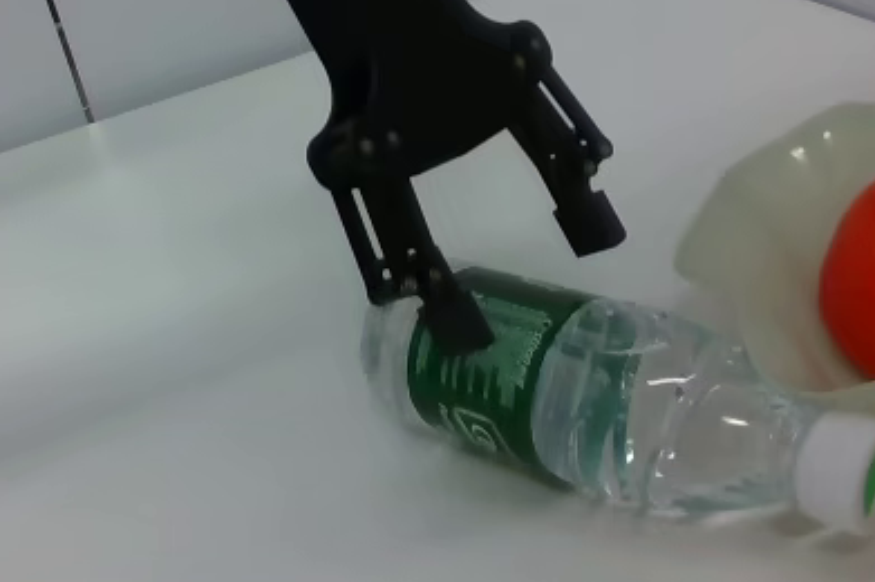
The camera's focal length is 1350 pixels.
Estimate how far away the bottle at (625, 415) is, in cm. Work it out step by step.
Actual size ≈ 6.0 cm
Edges: (598, 498), (660, 311)
Apparent size = √((660 − 598)² + (498 − 311)²) = 197 px
Distance = focal length × actual size ÷ apparent size = 1350 × 6.0 ÷ 197 = 41.1 cm
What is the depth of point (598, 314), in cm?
42.5
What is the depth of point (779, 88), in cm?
68.5
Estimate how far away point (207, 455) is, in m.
0.510
